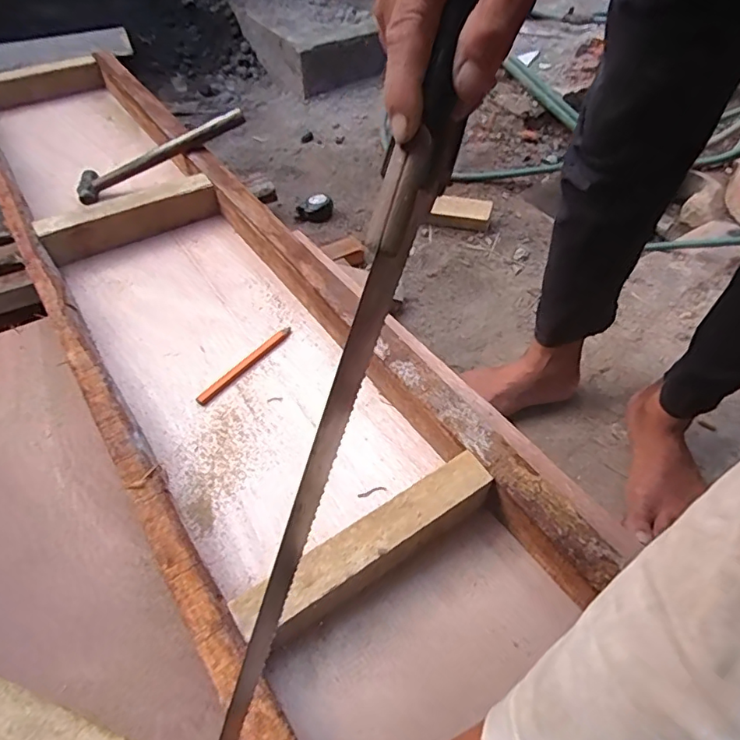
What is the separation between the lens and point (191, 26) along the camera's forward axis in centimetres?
170.0

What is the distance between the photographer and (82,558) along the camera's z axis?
48.8 cm

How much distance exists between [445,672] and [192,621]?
0.660 ft

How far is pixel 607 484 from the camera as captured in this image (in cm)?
73.0

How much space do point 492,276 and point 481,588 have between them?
0.691m

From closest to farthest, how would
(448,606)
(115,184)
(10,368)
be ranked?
(448,606) < (10,368) < (115,184)

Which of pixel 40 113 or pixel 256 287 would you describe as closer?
pixel 256 287

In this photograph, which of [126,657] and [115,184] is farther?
[115,184]

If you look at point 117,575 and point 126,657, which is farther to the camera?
point 117,575

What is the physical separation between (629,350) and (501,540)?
21.50 inches

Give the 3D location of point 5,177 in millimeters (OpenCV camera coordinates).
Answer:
(-543, -286, 789)

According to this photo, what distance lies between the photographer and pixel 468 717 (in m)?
0.400

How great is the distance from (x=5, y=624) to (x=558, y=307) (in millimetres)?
681

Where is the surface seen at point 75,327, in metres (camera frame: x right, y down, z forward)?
(-0.328, -0.047, 0.590)

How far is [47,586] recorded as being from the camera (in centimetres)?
47.0

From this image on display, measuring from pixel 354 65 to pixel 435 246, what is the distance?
31.68 inches

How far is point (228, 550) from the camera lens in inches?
18.99

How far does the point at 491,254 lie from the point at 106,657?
0.912 metres

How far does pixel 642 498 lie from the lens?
0.676m

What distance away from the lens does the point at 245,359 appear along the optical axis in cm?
63.4

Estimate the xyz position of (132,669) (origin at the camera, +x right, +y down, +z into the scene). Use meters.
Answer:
(-0.192, 0.242, 0.429)

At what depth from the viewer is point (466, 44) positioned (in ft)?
0.854

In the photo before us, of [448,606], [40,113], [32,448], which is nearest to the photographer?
[448,606]
